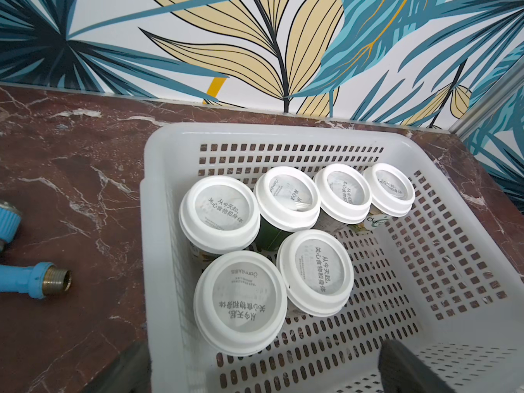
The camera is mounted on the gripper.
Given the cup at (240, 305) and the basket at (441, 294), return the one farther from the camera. the basket
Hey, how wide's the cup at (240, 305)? approx. 6.9 cm
